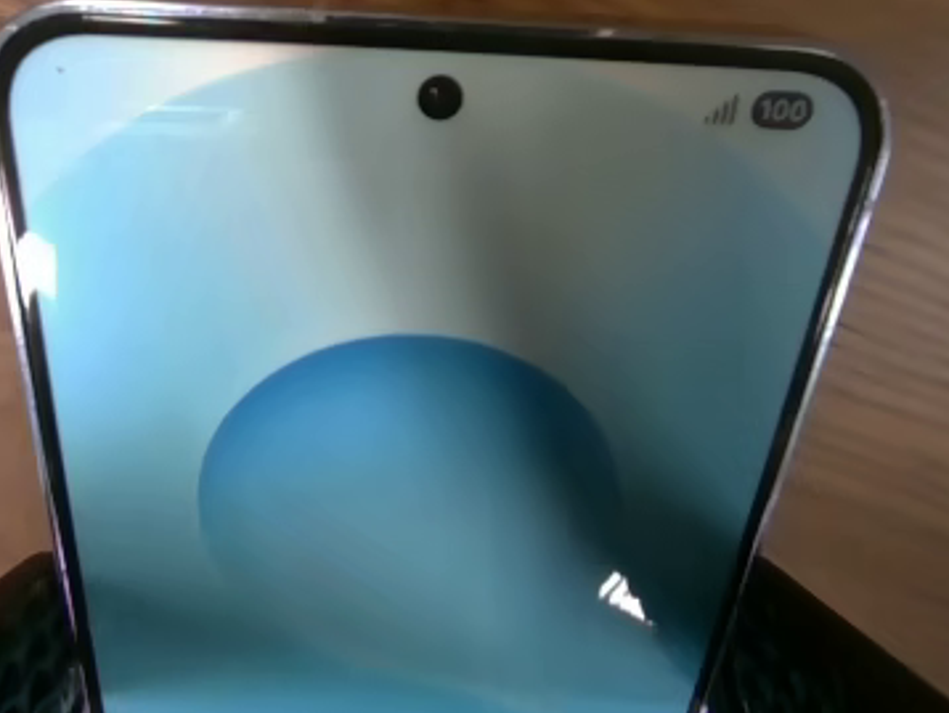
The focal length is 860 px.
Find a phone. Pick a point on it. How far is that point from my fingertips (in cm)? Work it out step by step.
Where the fingertips would meet: pixel (390, 603), depth ≈ 9.5 cm
Phone: pixel (430, 258), depth ≈ 7.1 cm
Ahead = object depth - fingertip depth = 7.1 - 9.5 = -2.4 cm
Right of the fingertips ≈ 0.4 cm
Down from the fingertips ≈ -3.7 cm
Straight-line distance = sqrt(ahead^2 + right^2 + down^2) = sqrt((-2.4)^2 + 0.4^2 + (-3.7)^2) = 4.4 cm
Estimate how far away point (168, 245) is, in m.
0.07
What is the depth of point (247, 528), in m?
0.08
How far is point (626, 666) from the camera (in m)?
0.09
